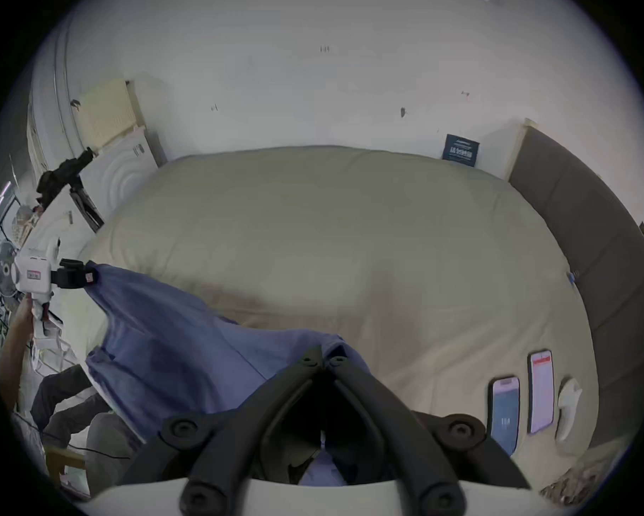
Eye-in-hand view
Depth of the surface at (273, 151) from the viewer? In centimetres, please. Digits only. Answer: 85.5
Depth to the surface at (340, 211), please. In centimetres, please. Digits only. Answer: 48.8
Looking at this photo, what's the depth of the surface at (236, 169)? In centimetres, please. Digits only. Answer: 74.4
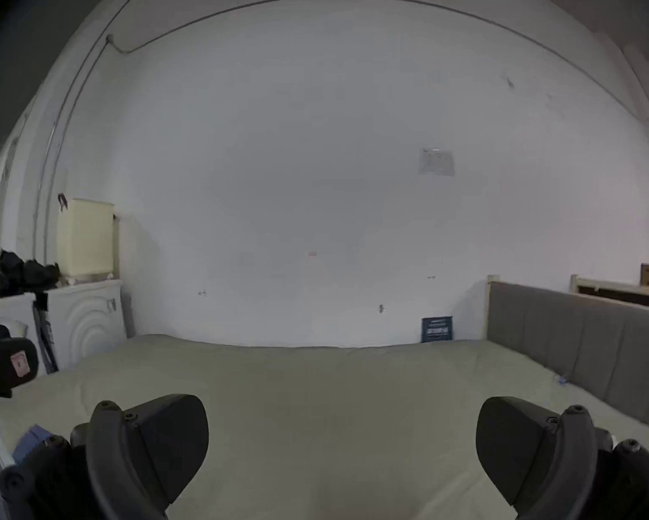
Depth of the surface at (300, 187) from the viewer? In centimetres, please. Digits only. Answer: 121.6
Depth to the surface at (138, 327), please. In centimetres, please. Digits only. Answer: 129.2
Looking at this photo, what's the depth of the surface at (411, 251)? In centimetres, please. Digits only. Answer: 117.6
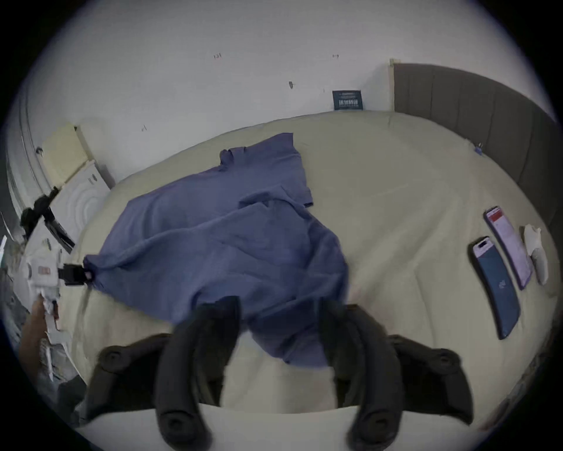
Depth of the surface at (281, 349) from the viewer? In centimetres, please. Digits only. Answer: 12.6
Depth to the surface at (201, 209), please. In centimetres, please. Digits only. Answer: 30.4
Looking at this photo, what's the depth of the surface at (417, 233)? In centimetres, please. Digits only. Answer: 16.7
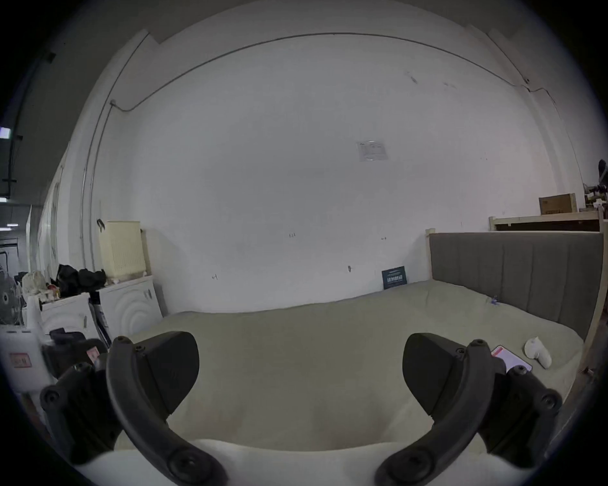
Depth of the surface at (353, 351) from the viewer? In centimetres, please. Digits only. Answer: 55.1
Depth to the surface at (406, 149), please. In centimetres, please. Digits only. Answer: 114.5
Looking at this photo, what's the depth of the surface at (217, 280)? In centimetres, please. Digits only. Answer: 125.5
